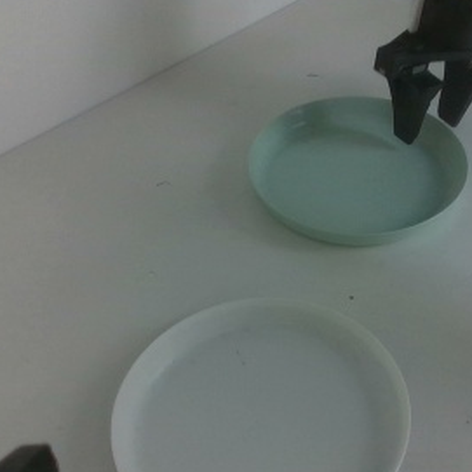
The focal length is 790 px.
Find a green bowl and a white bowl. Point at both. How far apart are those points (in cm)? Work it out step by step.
Green bowl: at (357, 169), depth ~ 71.0 cm
White bowl: at (256, 425), depth ~ 51.5 cm
Offset across the image ~ 21.5 cm
Depth offset = 71.0 - 51.5 = 19.5 cm
Distance = sqrt(offset across the image**2 + depth offset**2) = sqrt(21.5**2 + 19.5**2) = 29.0 cm
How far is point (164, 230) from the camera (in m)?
0.655
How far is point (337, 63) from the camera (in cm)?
83.6
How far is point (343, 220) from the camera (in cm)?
66.3
